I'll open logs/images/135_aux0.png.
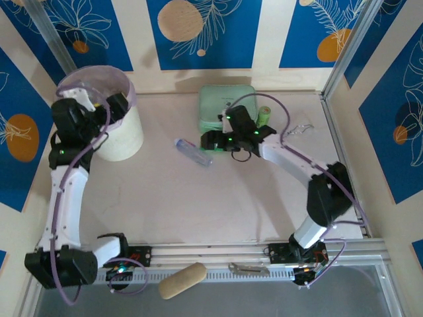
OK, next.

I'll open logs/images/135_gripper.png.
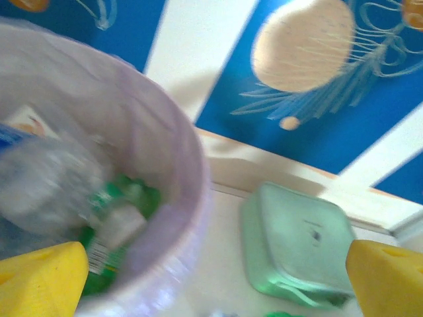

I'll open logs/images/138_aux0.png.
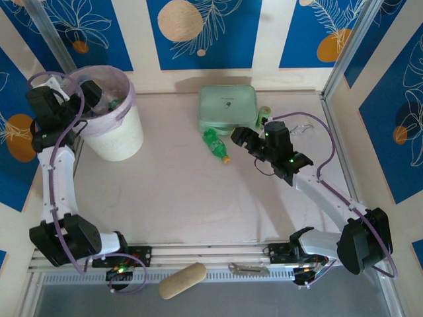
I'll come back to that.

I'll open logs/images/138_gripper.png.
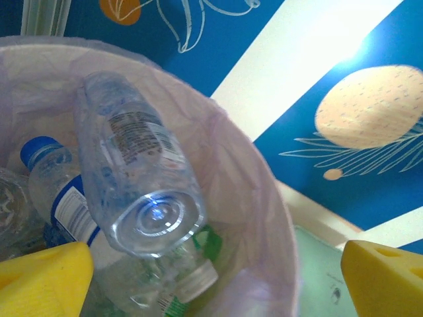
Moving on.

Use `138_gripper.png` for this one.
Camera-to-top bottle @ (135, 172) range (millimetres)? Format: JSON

{"answer_mm": 105}

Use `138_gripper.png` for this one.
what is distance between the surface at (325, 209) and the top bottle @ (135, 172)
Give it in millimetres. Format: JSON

{"answer_mm": 618}

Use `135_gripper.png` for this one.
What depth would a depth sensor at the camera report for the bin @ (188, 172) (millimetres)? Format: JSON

{"answer_mm": 231}

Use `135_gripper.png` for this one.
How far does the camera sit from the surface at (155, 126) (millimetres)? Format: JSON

{"answer_mm": 272}

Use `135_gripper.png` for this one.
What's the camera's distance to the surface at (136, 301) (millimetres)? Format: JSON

{"answer_mm": 137}

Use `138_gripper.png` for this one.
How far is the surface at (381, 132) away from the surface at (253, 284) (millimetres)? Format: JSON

{"answer_mm": 407}

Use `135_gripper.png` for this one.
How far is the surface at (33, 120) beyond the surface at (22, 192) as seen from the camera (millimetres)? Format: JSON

{"answer_mm": 48}

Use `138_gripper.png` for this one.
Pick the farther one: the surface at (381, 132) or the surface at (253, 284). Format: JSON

{"answer": "surface at (381, 132)"}

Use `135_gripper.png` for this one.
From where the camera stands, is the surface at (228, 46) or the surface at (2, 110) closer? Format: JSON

{"answer": "surface at (2, 110)"}

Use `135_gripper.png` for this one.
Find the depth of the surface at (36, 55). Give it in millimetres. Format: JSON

{"answer_mm": 254}

